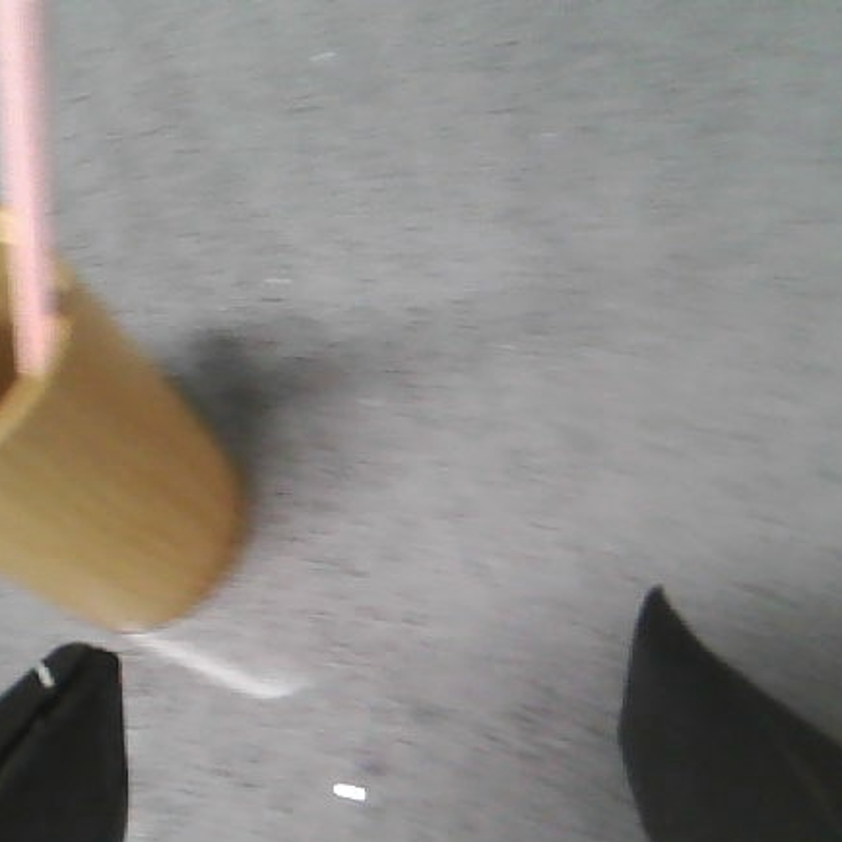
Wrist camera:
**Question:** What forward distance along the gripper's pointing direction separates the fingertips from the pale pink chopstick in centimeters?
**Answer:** 9.4 cm.

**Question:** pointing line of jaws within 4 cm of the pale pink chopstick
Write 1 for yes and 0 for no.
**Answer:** 0

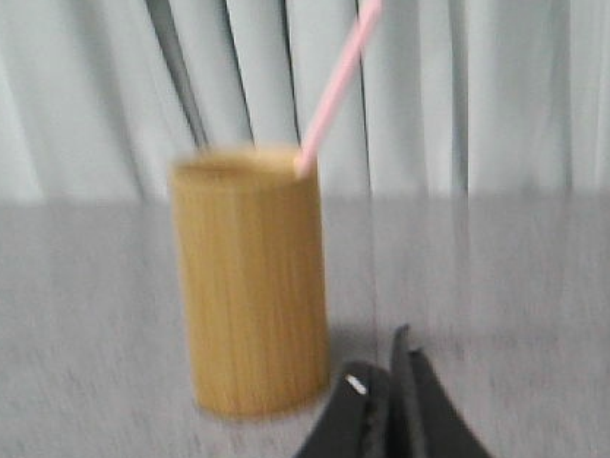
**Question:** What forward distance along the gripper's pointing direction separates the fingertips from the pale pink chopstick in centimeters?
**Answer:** 27.4 cm.

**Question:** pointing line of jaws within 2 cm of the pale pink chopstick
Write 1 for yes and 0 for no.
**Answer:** 0

